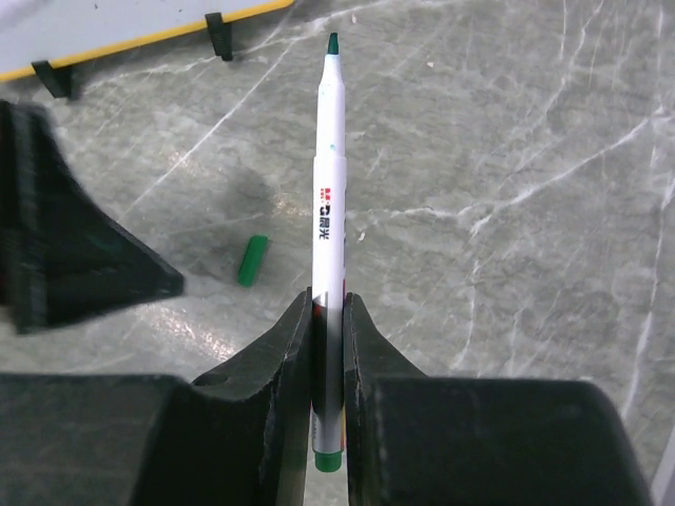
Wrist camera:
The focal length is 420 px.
Would the spot at pixel x=599, y=312 be farther from the viewpoint than the spot at pixel x=207, y=32?
no
camera to the spot at pixel x=578, y=151 distance pls
Answer in a sentence.
In this image, the depth of the spot at pixel x=578, y=151 is roughly 0.320 meters.
Estimate, in the real 3D scene, the distance from the spot at pixel x=519, y=65 to the spot at pixel x=148, y=18. Answer in a sentence.
The segment joining the spot at pixel x=519, y=65 and the spot at pixel x=148, y=18 has a length of 0.301 meters.
how far between the spot at pixel x=599, y=312 and the spot at pixel x=531, y=352
Answer in a sentence.
The spot at pixel x=599, y=312 and the spot at pixel x=531, y=352 sit about 0.059 meters from each other.
the depth at the spot at pixel x=148, y=18? Answer in a sentence.
The z-distance from the camera to the spot at pixel x=148, y=18 is 0.330 meters.
